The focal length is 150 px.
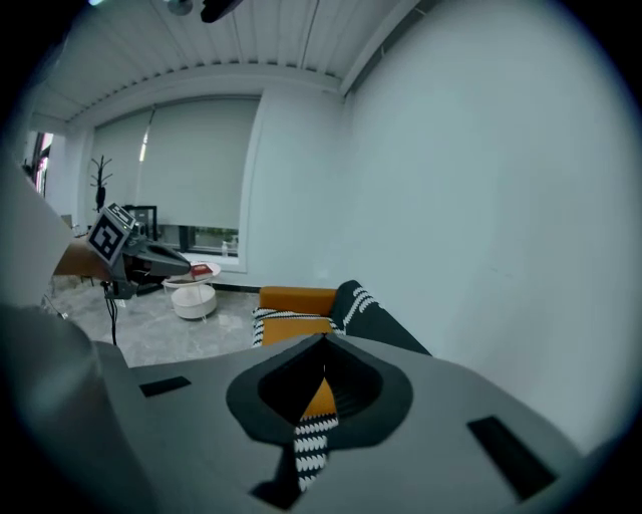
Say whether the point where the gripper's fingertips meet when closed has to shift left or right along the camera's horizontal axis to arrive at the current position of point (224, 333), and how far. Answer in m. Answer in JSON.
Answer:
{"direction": "left", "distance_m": 0.849}

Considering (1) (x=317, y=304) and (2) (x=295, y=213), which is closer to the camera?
(1) (x=317, y=304)

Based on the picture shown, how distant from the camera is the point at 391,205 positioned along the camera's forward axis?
764mm

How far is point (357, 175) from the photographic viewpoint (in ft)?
3.809

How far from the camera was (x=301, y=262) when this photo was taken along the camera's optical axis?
1.834 m

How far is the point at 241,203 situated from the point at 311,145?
42.19 inches

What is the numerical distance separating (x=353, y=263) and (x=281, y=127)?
178.0 centimetres

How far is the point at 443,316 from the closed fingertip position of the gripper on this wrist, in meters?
0.556

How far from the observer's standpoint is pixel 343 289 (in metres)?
1.059

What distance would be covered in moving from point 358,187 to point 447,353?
119.1 cm

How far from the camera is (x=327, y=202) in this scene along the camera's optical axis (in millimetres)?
1734

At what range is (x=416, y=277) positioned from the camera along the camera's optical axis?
1.894ft

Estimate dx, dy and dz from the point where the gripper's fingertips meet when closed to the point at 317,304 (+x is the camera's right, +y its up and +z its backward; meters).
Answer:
(-0.039, -0.274, -0.960)

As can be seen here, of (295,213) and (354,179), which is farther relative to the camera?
(295,213)

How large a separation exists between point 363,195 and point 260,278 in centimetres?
147.7

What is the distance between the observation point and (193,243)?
176.0 centimetres

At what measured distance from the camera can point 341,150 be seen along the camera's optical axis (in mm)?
1570

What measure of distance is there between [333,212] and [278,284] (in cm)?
110.0

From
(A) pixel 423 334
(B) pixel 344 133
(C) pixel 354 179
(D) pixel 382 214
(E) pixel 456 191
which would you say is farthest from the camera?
(B) pixel 344 133

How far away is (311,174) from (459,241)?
1654mm

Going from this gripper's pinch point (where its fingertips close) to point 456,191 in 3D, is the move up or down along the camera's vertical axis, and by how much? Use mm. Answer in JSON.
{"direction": "up", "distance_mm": 295}

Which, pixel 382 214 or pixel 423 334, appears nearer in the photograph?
pixel 423 334

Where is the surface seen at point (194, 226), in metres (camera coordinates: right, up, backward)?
(-1.688, 0.432, -1.593)

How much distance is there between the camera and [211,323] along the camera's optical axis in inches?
45.01

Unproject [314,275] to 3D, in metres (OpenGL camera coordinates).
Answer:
(-0.119, -0.203, -1.895)

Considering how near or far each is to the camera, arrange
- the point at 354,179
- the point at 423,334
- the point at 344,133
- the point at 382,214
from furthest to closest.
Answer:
the point at 344,133, the point at 354,179, the point at 382,214, the point at 423,334

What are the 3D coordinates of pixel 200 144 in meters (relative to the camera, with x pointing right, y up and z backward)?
(-1.595, 1.489, -1.338)
